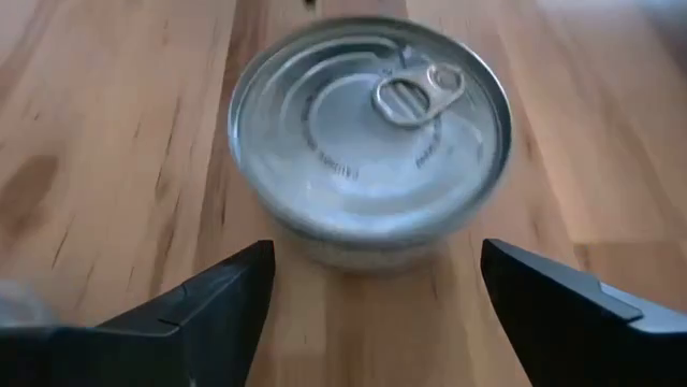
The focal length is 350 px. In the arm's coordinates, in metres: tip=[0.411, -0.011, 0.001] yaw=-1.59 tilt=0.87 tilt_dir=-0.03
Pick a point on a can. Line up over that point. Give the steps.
Can: pixel (368, 129)
Where the gripper would land: (384, 254)
Error right in the image: about -0.006 m
Error up in the image: about 0.034 m
Image right, in the arm's axes = (cos(yaw), sin(yaw)) = (cos(-1.59), sin(-1.59)) = (-0.019, -1.000)
Image up, in the arm's axes = (-sin(yaw), cos(yaw)) = (1.000, -0.019)
Move = error right * image right + error up * image up = -0.006 * (-0.019, -1.000) + 0.034 * (1.000, -0.019) = (0.034, 0.005) m
Goal = tip + move = (0.411, -0.011) + (0.034, 0.005) = (0.445, -0.006) m
Length of the move = sqrt(0.034^2 + 0.005^2) = 0.034 m
Already lined up (within 0.02 m)? 0.034 >= 0.02, so no
